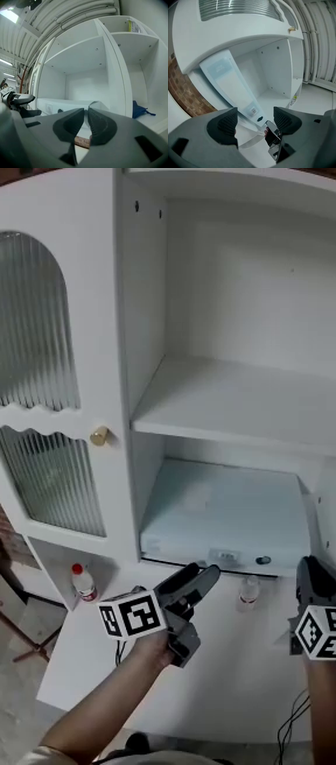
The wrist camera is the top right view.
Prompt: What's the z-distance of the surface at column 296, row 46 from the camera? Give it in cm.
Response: 28.3 cm

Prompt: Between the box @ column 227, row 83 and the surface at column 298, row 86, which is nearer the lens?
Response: the box @ column 227, row 83

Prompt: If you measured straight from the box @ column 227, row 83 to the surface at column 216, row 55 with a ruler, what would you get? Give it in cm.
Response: 5.1 cm

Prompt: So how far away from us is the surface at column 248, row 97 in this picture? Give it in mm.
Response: 122 mm

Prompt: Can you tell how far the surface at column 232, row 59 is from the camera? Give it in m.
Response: 0.085 m

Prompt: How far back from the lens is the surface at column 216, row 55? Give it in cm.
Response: 6.9 cm

